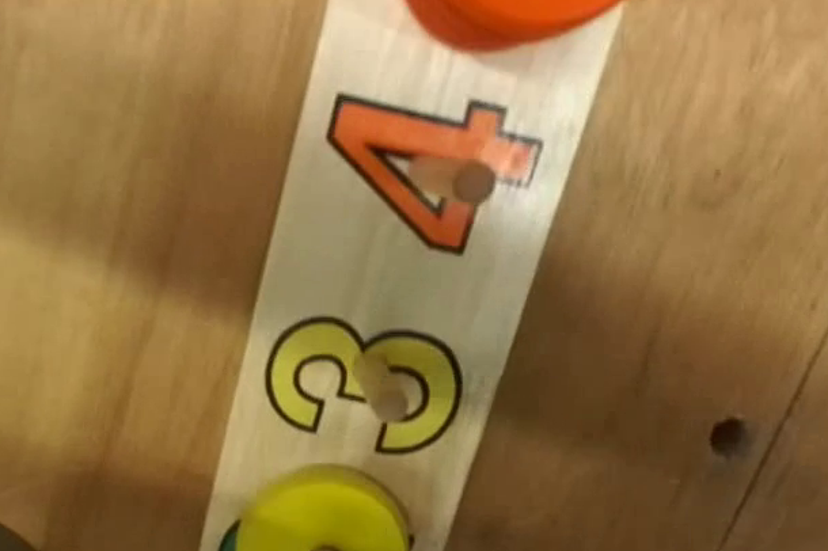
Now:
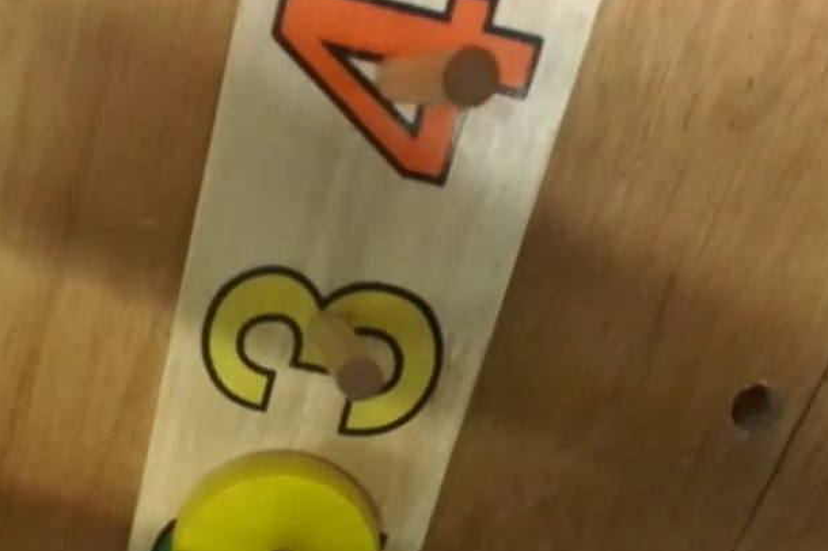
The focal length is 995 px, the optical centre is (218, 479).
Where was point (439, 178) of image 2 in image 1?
[458, 249]
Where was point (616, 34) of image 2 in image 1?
[605, 134]
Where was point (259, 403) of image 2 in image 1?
[311, 426]
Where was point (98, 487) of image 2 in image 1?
[178, 490]
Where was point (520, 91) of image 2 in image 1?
[524, 181]
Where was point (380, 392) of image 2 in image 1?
[409, 419]
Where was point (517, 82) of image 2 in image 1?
[522, 174]
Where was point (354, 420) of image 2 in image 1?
[389, 440]
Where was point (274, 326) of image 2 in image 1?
[324, 364]
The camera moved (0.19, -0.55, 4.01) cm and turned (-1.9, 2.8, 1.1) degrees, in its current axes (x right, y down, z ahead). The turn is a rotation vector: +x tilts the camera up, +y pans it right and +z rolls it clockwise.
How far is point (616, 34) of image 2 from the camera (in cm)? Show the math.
In image 1: (605, 134)
Lens distortion: small
Without the rotation = (605, 134) rotated by (1.9, -2.8, -1.1) degrees = (547, 96)
Parallax in x = 547 - 616 = -69 px
Pixels from centre = 547 - 218 = 329 px
Depth = (focal length * move right - pixels from centre * move ahead) / parallax = (995 * 0.19 - 329 * 4.01) / (-69) = (189.05 - 1319.29) / (-69) = -1130.24 / (-69) = 16.4 cm
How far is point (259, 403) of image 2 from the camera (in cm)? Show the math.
In image 1: (311, 426)
Lens distortion: small
Without the rotation = (311, 426) rotated by (1.9, -2.8, -1.1) degrees = (261, 392)
Parallax in y = 392 - 403 = -11 px
Pixels from centre = 392 - 479 = -87 px
Depth = (focal length * move down - pixels from centre * move ahead) / parallax = (995 * (-0.55) - (-87) * 4.01) / (-11) = (-547.25 - (-348.87)) / (-11) = -198.38 / (-11) = 18.0 cm
